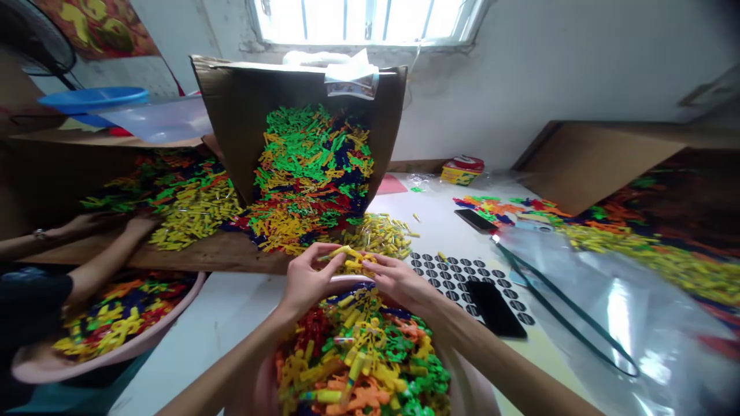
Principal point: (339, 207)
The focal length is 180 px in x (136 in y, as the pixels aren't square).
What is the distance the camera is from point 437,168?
108.9 cm

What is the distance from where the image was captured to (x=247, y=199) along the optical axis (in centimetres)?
71.4

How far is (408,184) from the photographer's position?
1002 mm

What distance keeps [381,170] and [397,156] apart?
58.8 cm

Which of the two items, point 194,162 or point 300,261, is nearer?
point 300,261

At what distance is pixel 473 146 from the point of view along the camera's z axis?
1000 millimetres

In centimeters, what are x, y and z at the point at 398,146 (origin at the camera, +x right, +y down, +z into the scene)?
(33.8, -45.8, 103.7)

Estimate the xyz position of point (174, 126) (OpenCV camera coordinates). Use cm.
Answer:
(-51.6, -33.3, 57.1)

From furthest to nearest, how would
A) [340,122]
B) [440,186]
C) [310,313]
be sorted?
[440,186] → [340,122] → [310,313]

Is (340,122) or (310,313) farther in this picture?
(340,122)

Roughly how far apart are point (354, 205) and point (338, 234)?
173mm

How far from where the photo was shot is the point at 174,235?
60.7cm

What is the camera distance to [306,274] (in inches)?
10.26

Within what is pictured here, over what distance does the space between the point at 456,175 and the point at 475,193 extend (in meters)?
0.165

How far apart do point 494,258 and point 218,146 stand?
955 mm

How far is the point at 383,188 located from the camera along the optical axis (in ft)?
3.234

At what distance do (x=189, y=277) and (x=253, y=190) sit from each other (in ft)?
1.439

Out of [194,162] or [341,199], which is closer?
[341,199]

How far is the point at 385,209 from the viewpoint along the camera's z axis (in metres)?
0.811

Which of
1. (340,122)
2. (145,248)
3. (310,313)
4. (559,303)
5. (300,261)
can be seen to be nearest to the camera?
(300,261)

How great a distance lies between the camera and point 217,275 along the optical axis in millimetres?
521

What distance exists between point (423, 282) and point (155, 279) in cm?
74.8

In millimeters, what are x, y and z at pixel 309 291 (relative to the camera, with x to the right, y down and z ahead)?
(-41, 154, 250)
